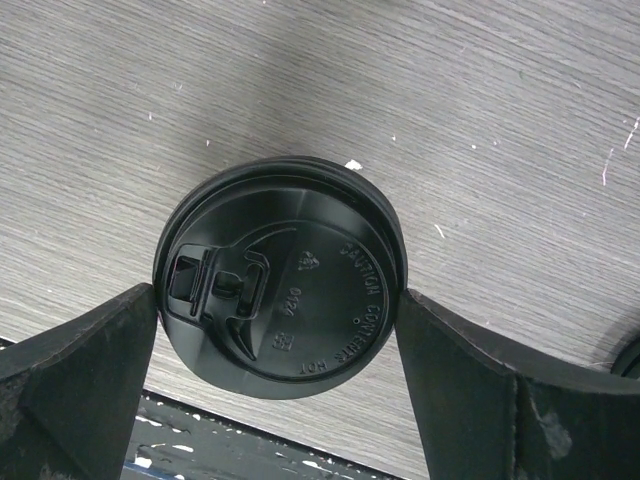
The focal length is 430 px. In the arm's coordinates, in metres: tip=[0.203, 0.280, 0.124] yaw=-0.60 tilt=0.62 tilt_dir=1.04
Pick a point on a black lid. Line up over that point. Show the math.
Black lid: pixel (280, 269)
Going straight down, the gripper lands at: (273, 297)
Offset right in the image ≈ 0.002 m
Offset up in the image ≈ 0.013 m
Image right, in the arm's axes = (cos(yaw), sin(yaw)) = (cos(-0.60), sin(-0.60)) = (0.825, -0.565)
Image up, in the arm's axes = (-sin(yaw), cos(yaw)) = (0.565, 0.825)
Move = offset right × image right + offset up × image up = 0.002 × (0.825, -0.565) + 0.013 × (0.565, 0.825) = (0.009, 0.010) m
Goal = tip + move = (0.203, 0.280) + (0.009, 0.010) = (0.212, 0.290) m
Distance to move = √(0.009² + 0.010²) = 0.013 m
Already lined up (within 0.02 m)? 0.013 < 0.02, so yes
